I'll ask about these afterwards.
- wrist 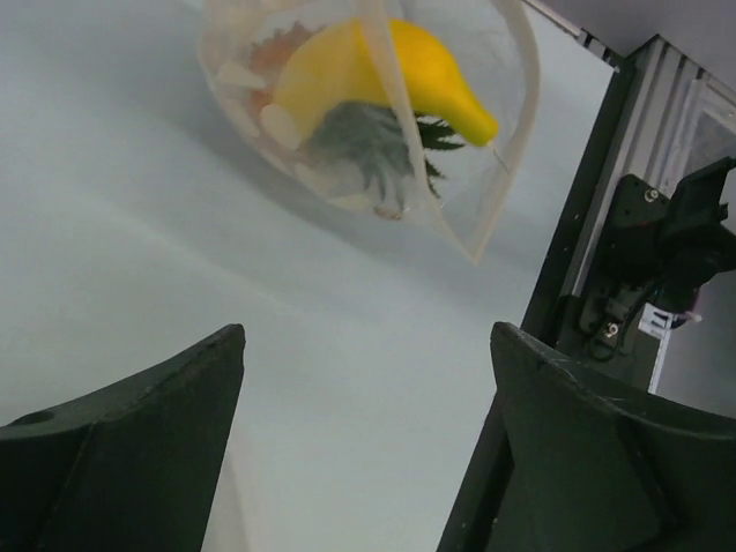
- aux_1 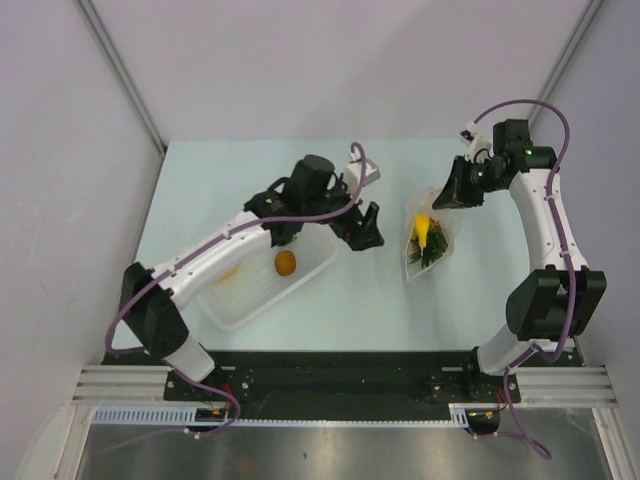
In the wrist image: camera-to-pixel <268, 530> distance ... 34 centimeters
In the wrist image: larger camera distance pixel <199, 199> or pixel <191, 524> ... Pixel <199, 199>
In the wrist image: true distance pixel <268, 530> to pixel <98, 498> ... 32 centimeters
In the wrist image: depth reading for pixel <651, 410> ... 8 centimeters
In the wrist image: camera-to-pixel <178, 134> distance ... 38 centimeters
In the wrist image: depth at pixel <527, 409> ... 11 centimeters
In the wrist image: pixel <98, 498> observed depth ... 7 centimeters
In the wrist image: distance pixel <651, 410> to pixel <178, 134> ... 39 centimeters
